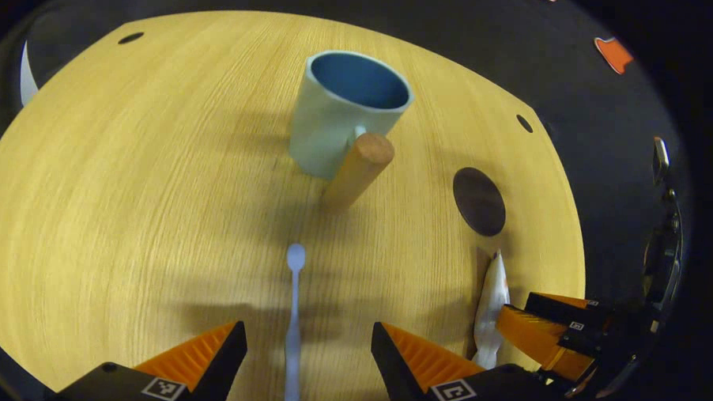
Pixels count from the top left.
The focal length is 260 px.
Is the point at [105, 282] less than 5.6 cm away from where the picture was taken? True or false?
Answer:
false
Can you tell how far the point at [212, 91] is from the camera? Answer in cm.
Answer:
About 21.2 cm from the camera.
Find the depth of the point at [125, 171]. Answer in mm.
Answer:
Approximately 147 mm.
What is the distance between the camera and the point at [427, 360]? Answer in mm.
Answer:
Roughly 95 mm from the viewpoint.
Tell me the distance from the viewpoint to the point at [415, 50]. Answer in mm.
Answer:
Its depth is about 413 mm.
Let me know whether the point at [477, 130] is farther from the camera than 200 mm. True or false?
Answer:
true
